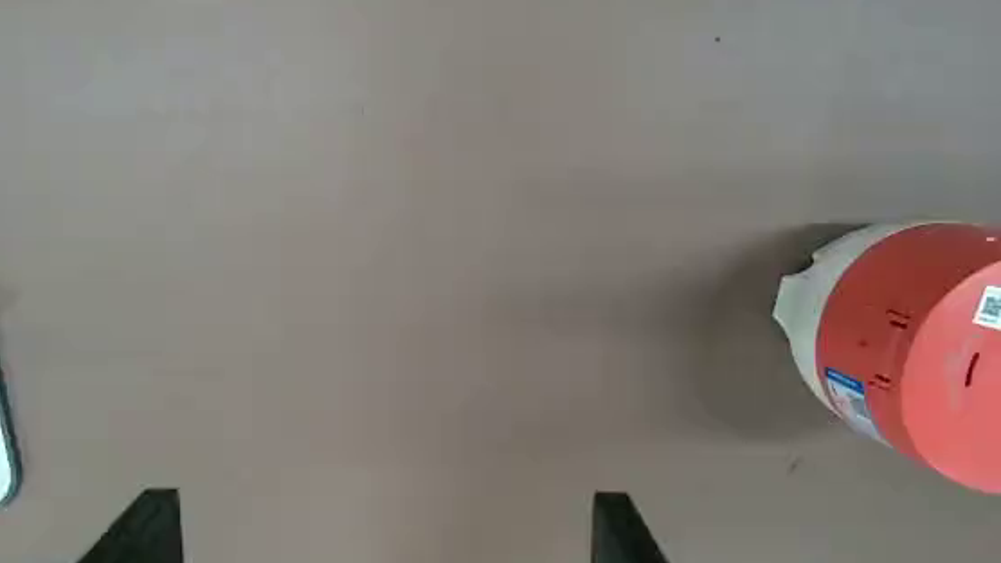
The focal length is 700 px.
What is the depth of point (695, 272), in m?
0.619
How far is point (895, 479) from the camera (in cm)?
66.1
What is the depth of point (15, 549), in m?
0.675
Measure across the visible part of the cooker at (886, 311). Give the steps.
Actual size ≈ 17.0 cm
Edge pixels: (886, 225), (886, 445)
Size in pixels = 445 − 225 = 220 px
